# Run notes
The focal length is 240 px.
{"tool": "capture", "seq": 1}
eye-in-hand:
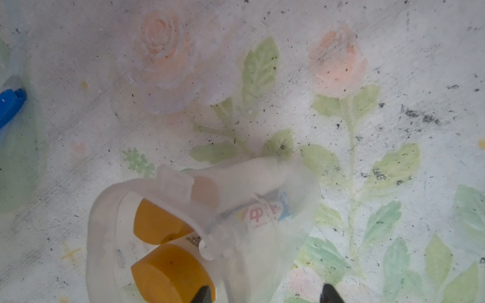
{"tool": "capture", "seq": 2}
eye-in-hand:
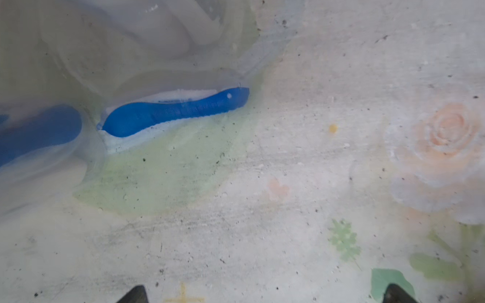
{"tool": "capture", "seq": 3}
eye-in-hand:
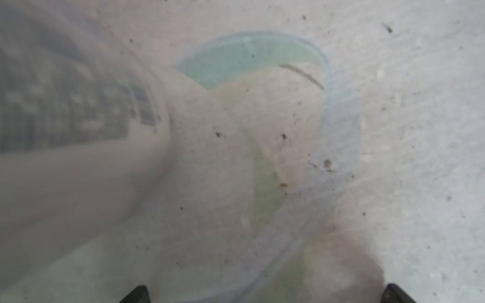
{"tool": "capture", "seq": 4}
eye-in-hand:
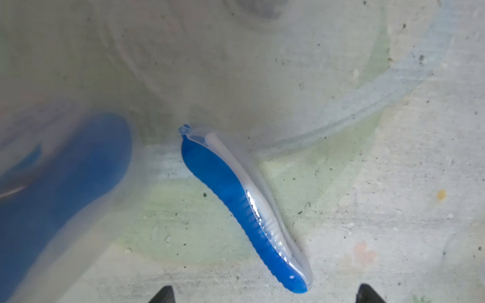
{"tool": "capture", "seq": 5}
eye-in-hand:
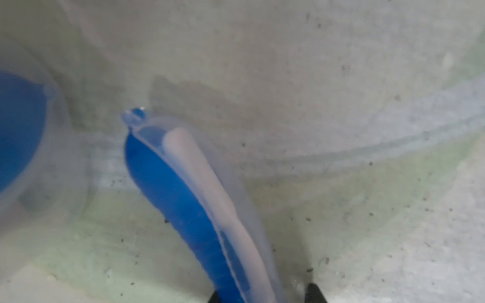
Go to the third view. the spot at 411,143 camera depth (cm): 8.7
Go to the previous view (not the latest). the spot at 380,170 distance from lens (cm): 13.7
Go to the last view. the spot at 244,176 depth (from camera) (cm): 8.3
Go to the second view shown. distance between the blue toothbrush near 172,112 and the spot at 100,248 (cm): 12.2
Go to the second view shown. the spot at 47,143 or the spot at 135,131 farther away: spot at 135,131
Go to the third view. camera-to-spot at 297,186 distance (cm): 9.3
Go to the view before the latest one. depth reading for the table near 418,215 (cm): 14.2
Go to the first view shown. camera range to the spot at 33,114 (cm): 27.2
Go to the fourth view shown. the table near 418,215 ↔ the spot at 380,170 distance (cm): 4.1
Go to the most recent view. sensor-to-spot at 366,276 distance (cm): 8.7
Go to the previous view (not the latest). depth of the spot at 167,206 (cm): 13.9
